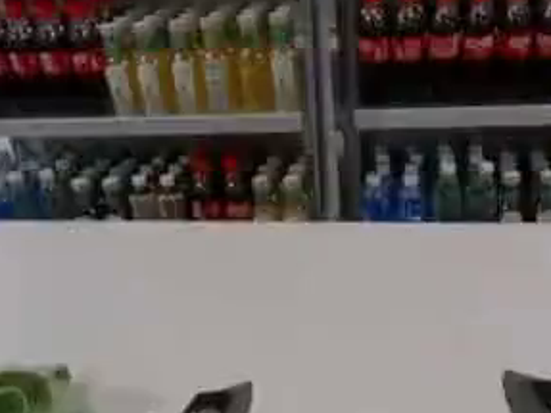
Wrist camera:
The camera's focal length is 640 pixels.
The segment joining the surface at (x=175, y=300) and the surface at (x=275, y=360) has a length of 0.13 m.
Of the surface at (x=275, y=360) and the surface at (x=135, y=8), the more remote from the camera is the surface at (x=135, y=8).
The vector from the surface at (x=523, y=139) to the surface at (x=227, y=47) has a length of 0.72 m.
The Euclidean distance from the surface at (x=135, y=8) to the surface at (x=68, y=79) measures 0.26 m.
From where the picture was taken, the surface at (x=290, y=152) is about 1.60 m away.
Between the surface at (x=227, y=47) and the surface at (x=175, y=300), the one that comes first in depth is the surface at (x=175, y=300).
